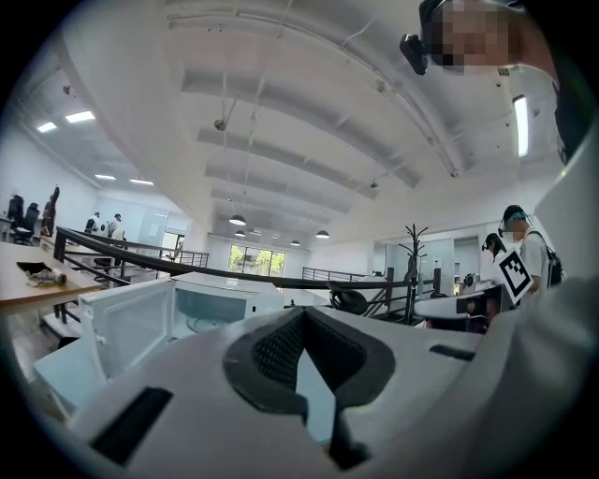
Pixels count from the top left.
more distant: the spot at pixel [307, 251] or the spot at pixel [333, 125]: spot at pixel [307, 251]
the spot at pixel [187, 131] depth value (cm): 218
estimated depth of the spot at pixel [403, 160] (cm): 275
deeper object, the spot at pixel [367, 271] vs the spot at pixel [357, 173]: spot at pixel [367, 271]
